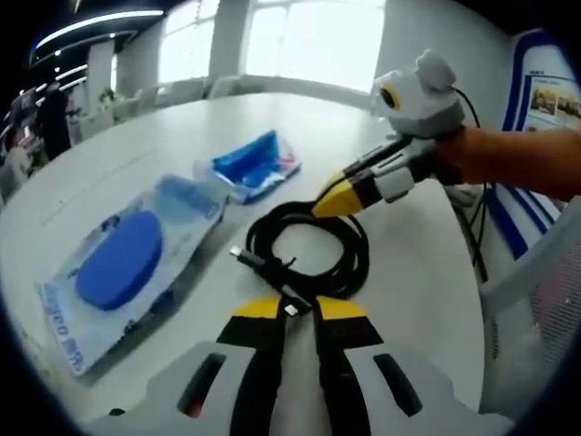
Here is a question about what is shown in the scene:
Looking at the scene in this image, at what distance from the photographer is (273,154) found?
28.6 centimetres

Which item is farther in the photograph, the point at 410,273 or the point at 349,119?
the point at 349,119

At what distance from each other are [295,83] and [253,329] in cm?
247.7

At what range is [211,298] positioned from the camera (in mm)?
124

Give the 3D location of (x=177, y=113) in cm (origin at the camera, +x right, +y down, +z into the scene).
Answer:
(-46.1, -41.6, 61.9)

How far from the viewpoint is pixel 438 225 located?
226mm

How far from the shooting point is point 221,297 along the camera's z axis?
0.126 m

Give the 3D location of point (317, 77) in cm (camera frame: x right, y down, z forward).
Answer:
(29.9, -158.9, 181.9)

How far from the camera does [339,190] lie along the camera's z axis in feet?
0.544

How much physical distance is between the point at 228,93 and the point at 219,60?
1784mm

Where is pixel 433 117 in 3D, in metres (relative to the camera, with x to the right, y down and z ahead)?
(0.117, -0.082, 0.115)

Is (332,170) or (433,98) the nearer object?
(433,98)

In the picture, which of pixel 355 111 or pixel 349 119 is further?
pixel 355 111

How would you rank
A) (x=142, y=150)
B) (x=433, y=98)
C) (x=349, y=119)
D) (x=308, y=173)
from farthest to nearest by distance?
(x=349, y=119), (x=142, y=150), (x=308, y=173), (x=433, y=98)

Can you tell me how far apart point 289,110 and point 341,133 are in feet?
1.111

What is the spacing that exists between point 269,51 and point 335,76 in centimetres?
95.1

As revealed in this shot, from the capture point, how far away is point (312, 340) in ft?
0.361

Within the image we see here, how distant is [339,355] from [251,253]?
0.302 ft

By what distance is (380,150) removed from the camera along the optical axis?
0.616 ft

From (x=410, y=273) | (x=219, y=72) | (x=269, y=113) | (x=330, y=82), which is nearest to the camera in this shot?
(x=410, y=273)

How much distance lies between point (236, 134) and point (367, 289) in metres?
0.403

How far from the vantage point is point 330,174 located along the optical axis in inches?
11.59

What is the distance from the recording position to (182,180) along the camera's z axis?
17.3cm
